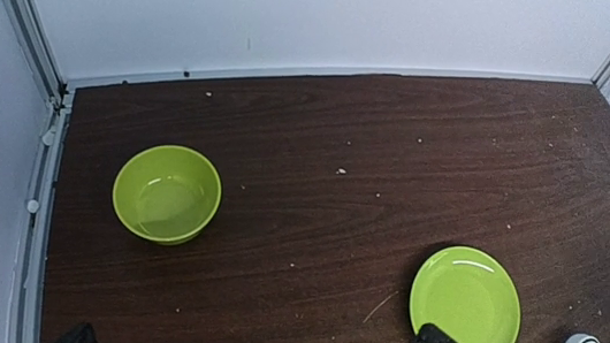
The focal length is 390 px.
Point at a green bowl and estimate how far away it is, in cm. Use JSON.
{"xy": [166, 195], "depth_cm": 43.2}
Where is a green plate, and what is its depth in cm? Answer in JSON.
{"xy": [463, 292], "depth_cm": 38.3}
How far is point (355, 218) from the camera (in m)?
0.444
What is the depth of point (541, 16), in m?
0.544
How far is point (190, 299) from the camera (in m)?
0.376
